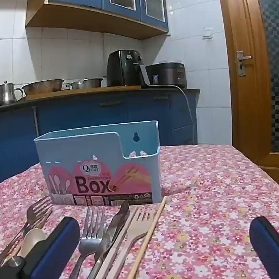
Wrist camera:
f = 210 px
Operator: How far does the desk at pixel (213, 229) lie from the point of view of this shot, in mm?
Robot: approximately 197 mm
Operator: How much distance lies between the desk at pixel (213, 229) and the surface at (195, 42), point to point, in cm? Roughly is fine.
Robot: approximately 161 cm
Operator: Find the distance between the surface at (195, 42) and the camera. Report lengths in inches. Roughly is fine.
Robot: approximately 59 in
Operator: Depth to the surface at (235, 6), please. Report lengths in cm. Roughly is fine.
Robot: approximately 117 cm
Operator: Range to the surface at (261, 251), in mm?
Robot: approximately 77 mm
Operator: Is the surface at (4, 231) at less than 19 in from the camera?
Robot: yes
